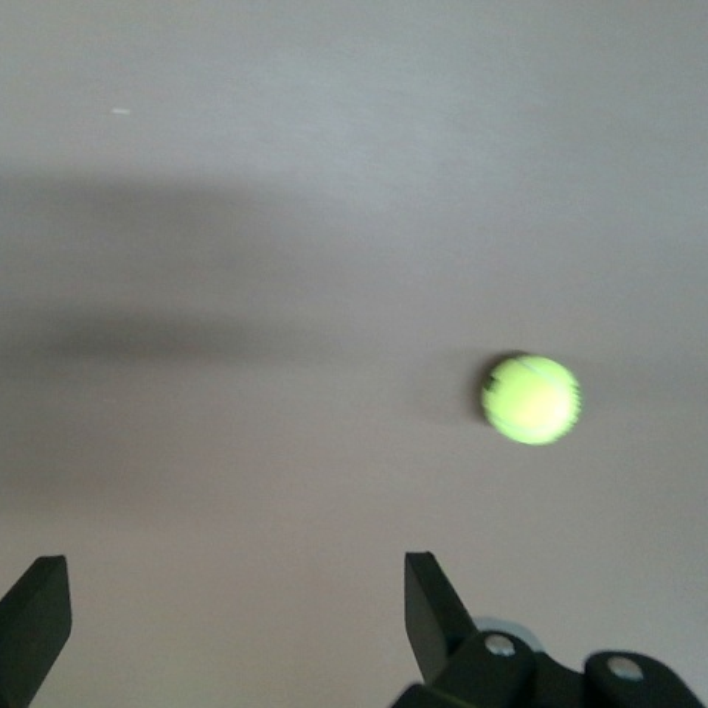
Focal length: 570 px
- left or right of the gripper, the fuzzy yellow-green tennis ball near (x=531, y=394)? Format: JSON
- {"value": "right"}
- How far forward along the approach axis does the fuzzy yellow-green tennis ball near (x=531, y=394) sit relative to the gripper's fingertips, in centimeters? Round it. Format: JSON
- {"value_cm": 26}
